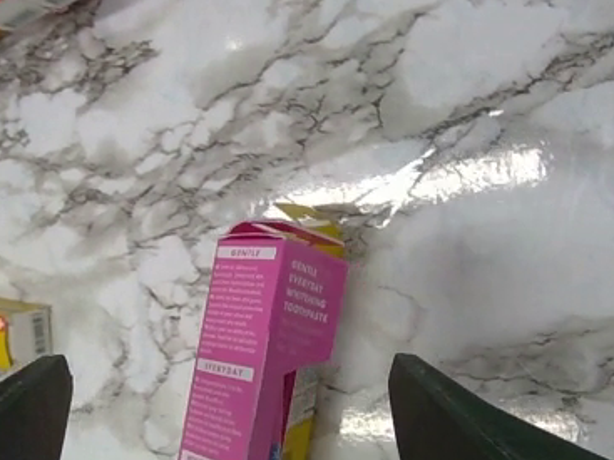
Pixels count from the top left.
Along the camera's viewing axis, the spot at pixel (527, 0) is 27.0 centimeters out.
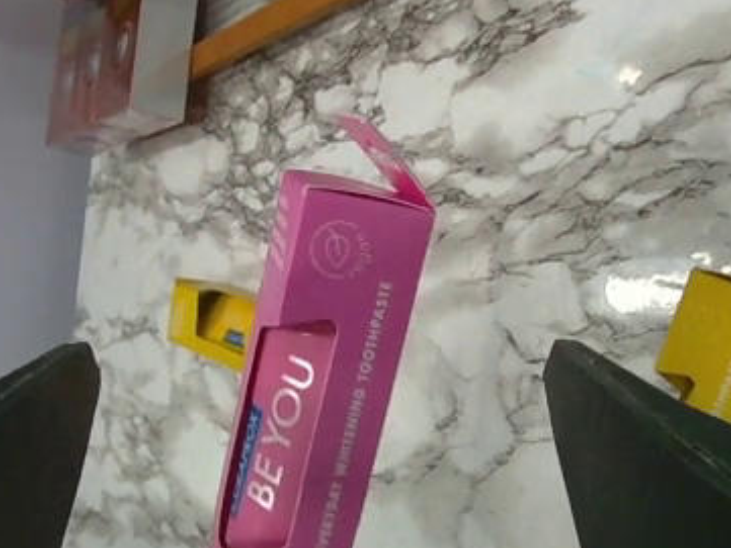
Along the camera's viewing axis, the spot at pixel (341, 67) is 44.8 centimeters out.
